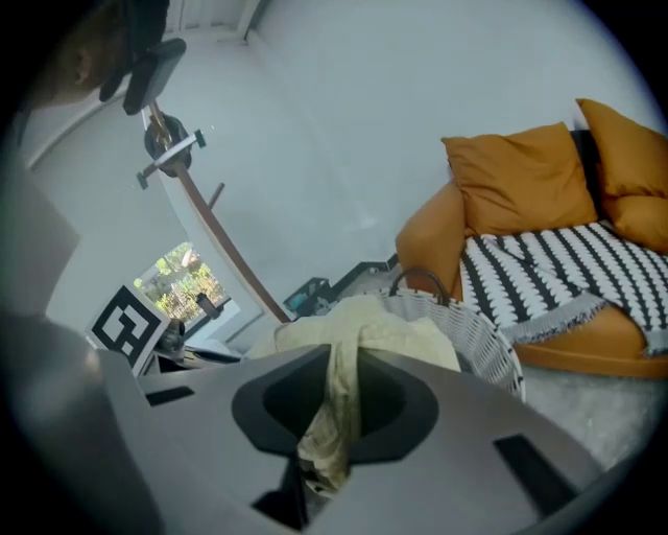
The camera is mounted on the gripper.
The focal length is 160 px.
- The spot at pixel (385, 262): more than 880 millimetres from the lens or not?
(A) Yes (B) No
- A
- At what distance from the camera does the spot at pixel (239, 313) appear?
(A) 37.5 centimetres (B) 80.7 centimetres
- B
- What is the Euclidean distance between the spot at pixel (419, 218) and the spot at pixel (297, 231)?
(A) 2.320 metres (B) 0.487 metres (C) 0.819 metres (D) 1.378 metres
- C
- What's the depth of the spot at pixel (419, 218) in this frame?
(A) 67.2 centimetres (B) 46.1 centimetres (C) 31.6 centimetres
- C
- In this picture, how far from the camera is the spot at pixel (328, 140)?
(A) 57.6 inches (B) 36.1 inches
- B
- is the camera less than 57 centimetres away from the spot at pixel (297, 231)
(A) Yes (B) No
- B
